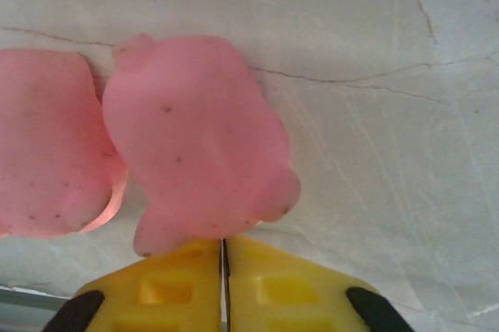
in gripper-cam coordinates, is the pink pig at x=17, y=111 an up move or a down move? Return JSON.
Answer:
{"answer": "up"}
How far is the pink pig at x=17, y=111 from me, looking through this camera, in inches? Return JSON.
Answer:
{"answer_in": 2.7}
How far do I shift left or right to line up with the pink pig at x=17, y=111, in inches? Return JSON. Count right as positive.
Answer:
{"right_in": -1.6}
